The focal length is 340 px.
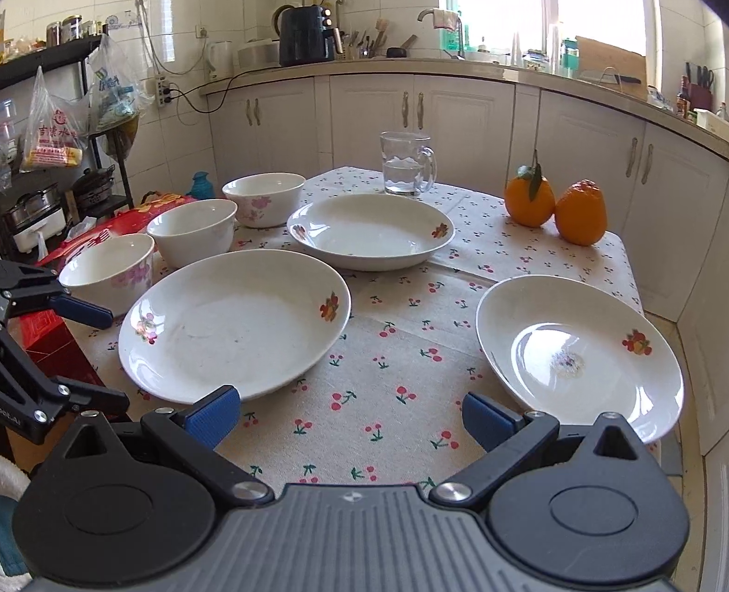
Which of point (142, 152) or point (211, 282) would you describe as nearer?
point (211, 282)

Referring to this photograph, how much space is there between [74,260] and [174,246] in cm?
12.4

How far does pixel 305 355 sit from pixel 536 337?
0.601ft

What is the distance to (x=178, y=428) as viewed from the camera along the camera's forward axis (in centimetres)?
7.4

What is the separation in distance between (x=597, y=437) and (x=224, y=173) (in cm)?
211.5

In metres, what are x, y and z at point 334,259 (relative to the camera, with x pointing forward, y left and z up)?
(0.312, 0.027, 0.033)

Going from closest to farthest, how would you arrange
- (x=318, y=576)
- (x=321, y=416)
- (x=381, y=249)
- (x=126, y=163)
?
(x=318, y=576), (x=321, y=416), (x=381, y=249), (x=126, y=163)

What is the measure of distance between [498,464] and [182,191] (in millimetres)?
2028

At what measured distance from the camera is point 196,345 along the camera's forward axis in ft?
0.802

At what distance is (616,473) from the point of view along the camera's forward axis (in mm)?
48

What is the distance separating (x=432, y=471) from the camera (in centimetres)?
17.2

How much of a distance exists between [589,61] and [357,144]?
3.647ft

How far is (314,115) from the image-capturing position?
1362mm

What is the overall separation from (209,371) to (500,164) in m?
1.177

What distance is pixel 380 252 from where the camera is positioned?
0.378 meters

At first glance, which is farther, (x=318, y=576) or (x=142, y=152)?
(x=142, y=152)

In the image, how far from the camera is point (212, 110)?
1.599m

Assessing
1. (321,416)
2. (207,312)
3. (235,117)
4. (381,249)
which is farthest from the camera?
(235,117)

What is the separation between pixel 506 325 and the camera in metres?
0.259

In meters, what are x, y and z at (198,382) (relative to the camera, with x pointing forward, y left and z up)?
(0.214, 0.115, -0.059)

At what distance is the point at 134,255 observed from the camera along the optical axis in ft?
1.021

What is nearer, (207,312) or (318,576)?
(318,576)

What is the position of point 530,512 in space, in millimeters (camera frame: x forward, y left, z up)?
(43, -27, -35)
